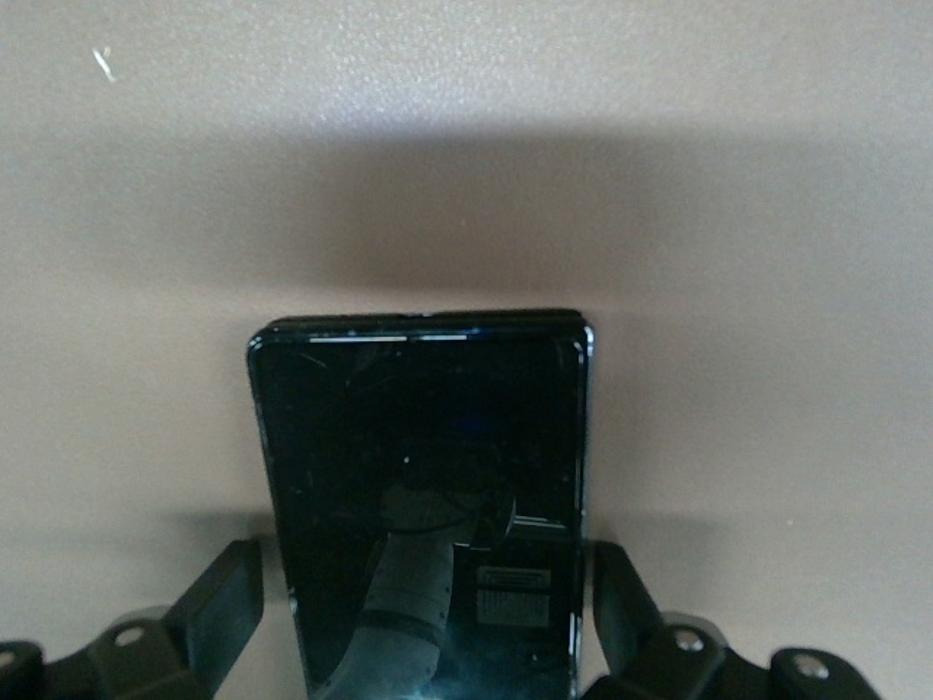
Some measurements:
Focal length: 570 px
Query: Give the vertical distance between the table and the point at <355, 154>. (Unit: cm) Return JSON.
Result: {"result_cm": 0.0}
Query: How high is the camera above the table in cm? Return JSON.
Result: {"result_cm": 11.5}
